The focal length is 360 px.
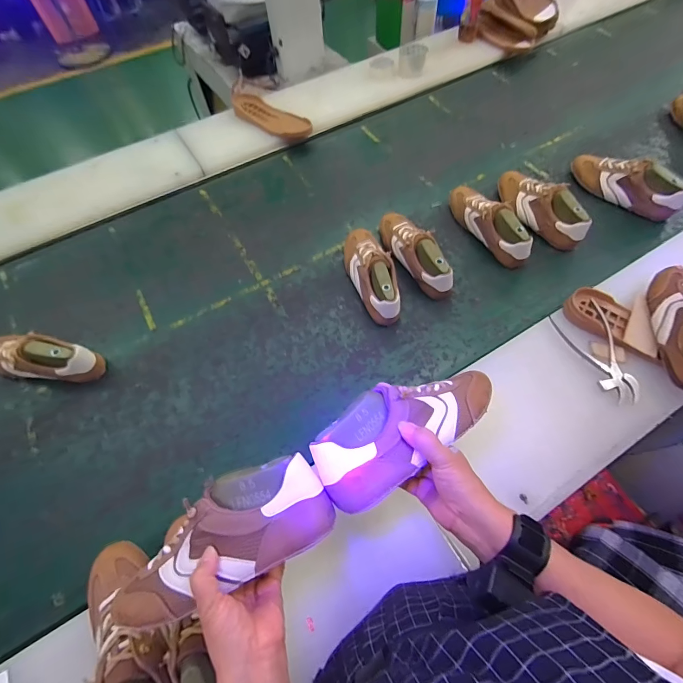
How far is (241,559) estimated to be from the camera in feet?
1.132

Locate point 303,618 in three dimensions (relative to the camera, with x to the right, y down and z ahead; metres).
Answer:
(-0.051, 0.372, 0.483)

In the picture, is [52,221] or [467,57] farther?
[467,57]

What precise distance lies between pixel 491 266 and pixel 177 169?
89.7 centimetres

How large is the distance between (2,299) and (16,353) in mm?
291

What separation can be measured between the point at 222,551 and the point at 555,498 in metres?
0.481

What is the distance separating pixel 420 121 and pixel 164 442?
1.191 meters

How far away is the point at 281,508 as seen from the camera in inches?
13.68

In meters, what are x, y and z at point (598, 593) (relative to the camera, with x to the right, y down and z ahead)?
(0.226, 0.222, 0.316)

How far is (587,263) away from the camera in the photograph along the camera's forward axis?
0.861m

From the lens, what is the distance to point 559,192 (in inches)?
32.38

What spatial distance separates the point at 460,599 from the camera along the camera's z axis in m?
0.349

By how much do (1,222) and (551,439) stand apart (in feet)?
4.444

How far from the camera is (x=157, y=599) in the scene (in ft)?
1.133

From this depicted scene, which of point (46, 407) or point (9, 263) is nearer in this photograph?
point (46, 407)

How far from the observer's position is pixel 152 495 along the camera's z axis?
0.616 m

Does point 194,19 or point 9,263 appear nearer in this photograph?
point 9,263

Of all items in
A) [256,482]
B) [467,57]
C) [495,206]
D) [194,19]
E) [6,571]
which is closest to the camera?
[256,482]

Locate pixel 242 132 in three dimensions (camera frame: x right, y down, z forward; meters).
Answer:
(-0.298, -0.631, 1.079)

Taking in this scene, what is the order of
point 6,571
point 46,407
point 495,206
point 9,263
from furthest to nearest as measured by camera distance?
point 9,263 → point 495,206 → point 46,407 → point 6,571

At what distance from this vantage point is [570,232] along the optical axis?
0.814 metres

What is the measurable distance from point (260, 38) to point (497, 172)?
3.018 ft

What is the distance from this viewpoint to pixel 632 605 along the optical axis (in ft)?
1.017
